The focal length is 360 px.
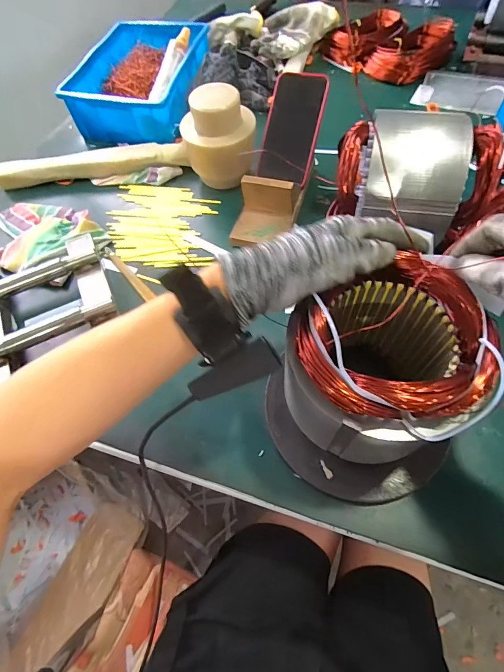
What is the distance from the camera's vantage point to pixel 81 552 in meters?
0.723

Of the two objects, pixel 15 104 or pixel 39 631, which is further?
pixel 15 104

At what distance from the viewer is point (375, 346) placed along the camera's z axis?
39.5cm

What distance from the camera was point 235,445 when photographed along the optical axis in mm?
396

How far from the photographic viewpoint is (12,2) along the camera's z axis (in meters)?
1.118

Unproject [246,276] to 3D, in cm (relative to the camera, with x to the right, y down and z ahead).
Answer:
(-0.3, -4.0, 24.3)

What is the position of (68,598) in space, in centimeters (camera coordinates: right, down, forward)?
(-34.2, 48.8, 67.3)

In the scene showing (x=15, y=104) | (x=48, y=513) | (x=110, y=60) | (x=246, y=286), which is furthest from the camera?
(x=15, y=104)

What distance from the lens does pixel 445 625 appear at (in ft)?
2.820

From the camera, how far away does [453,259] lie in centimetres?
27.1

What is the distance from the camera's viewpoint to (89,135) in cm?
67.4

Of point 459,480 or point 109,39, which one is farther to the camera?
point 109,39

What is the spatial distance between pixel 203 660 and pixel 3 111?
62.33 inches

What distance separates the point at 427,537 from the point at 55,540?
32.14 inches

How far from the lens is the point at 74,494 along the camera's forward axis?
0.898 meters

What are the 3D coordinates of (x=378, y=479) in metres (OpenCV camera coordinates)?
(0.127, 0.143, 0.362)

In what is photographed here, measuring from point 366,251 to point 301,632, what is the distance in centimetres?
43.5

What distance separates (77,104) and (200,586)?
777mm

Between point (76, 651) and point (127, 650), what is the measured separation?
2.55 inches

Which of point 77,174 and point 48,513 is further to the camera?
point 48,513

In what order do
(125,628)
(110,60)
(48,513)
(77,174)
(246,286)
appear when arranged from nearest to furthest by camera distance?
(246,286), (125,628), (77,174), (110,60), (48,513)

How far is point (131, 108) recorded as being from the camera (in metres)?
0.609

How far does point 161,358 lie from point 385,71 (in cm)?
81.4
